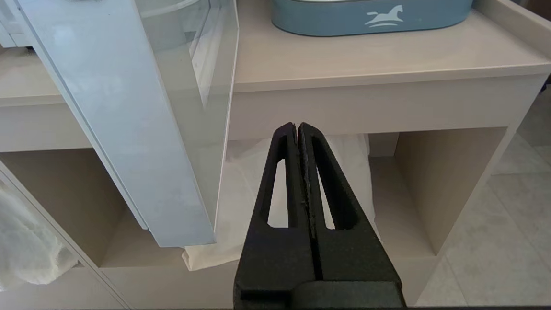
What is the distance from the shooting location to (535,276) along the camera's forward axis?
112.3 centimetres

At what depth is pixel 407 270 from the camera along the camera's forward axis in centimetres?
77.6

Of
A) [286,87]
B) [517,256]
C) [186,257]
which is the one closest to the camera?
[286,87]

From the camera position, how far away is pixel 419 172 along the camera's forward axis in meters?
0.797

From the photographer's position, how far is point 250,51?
1.528ft

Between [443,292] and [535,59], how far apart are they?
0.959 metres

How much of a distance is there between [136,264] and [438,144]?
0.770 m

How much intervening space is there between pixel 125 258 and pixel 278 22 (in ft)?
2.198

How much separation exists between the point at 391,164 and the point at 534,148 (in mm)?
1090

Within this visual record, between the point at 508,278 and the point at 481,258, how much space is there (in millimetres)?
97

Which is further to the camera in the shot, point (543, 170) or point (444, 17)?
point (543, 170)

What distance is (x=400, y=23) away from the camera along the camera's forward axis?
0.471 metres

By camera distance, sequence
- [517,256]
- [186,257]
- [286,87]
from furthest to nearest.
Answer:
1. [517,256]
2. [186,257]
3. [286,87]

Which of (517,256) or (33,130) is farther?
(517,256)

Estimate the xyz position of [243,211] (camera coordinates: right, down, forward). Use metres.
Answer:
(-0.074, 0.127, 0.705)

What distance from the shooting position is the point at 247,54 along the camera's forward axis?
1.504ft

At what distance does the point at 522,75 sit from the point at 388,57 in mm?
175

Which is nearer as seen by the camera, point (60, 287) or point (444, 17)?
point (444, 17)

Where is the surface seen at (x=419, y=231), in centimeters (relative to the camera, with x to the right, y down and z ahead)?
(36.4, 19.2, 78.6)

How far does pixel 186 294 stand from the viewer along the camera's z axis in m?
0.860

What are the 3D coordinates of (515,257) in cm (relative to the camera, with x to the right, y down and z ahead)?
(90.1, 38.5, 117.1)

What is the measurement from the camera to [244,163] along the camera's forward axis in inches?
25.36

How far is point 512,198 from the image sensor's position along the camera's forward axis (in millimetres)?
1343
